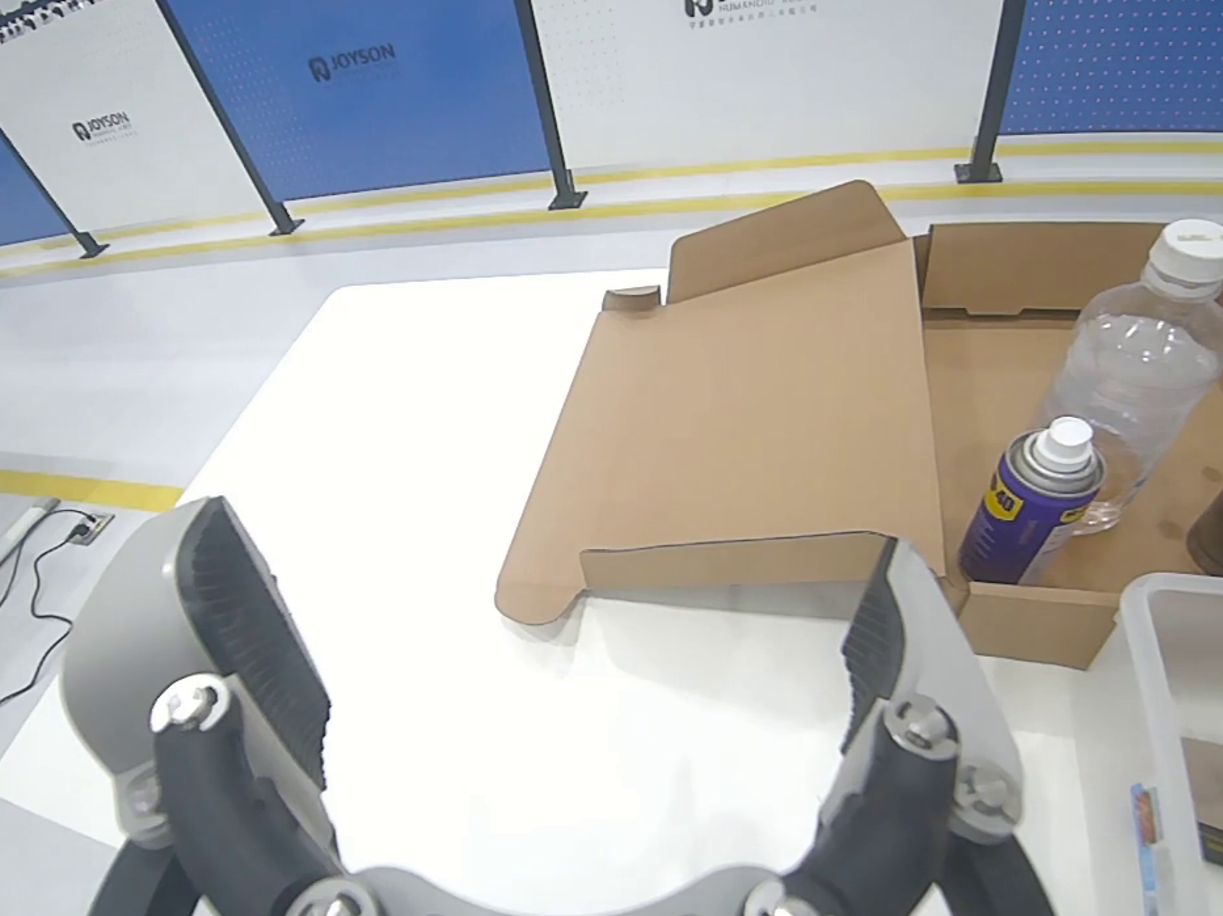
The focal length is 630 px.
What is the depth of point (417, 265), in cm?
245.7
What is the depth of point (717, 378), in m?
0.473
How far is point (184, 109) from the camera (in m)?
2.704
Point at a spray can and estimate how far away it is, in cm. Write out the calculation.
Location: (1049, 472)
Opposite edges: (992, 478), (1071, 527)
Apparent span = sqrt((1071 - 992)^2 + (527 - 478)^2) = 93 px
Physical span: about 4.3 cm
Depth = focal length * physical span / apparent span = 630 * 4.3 / 93 = 29.1 cm
